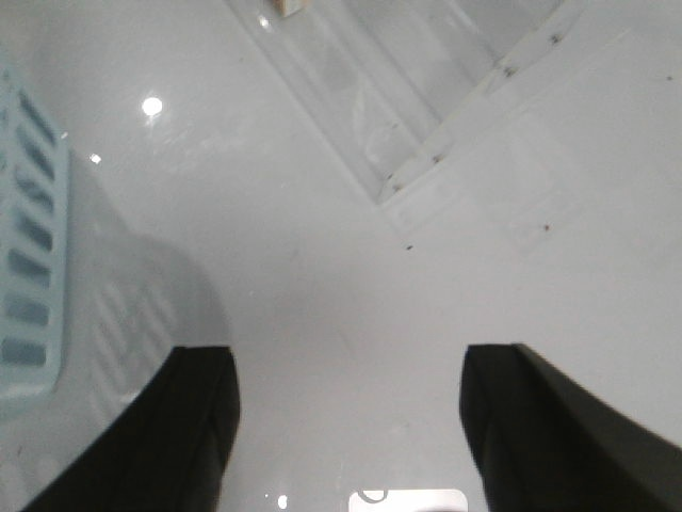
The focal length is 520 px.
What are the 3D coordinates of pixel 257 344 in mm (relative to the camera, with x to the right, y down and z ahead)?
(-47, 59, 308)

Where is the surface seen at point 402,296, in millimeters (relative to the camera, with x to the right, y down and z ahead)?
(39, 32, 320)

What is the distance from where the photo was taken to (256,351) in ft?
1.008

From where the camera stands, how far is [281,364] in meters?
0.306

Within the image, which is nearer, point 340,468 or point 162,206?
point 340,468

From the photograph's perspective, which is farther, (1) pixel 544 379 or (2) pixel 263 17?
(2) pixel 263 17

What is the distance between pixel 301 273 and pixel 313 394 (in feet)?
0.233

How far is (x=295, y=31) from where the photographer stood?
36.1 centimetres

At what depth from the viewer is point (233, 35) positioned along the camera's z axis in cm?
35.8

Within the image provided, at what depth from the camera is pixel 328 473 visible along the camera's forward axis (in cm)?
29.4

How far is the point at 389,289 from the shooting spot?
1.051 feet

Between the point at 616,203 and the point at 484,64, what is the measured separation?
127 mm

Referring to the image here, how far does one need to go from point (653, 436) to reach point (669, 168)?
1.081 feet

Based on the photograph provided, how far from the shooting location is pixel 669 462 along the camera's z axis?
0.243 ft

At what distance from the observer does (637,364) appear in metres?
0.317

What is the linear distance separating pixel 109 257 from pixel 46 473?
121 millimetres

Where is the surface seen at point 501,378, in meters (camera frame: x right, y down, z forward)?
(0.032, 0.026, 0.103)

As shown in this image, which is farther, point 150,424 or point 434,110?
point 434,110

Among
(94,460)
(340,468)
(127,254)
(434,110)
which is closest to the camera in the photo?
(94,460)

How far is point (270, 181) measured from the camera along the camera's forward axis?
0.333 metres

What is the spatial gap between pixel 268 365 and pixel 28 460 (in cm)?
13.7

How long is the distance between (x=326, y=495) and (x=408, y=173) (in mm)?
193

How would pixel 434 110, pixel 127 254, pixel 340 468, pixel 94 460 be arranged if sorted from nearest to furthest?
pixel 94 460 → pixel 340 468 → pixel 127 254 → pixel 434 110
